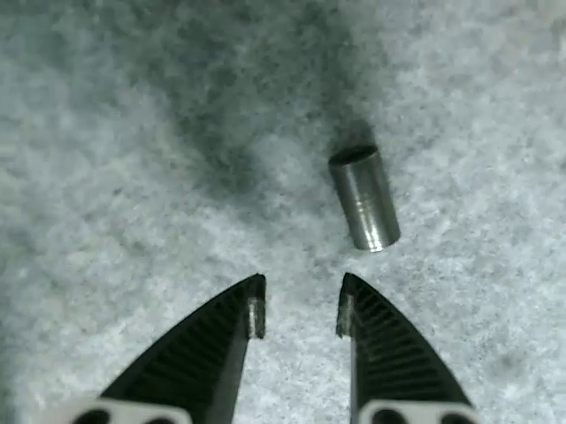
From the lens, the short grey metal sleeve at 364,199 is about 13.5 centimeters away.
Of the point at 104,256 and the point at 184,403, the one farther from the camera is the point at 104,256.
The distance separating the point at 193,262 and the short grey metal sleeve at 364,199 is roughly 6.4 centimeters.
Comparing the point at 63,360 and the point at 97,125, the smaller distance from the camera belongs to the point at 97,125.
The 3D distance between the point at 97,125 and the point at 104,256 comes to 4.4 centimeters.
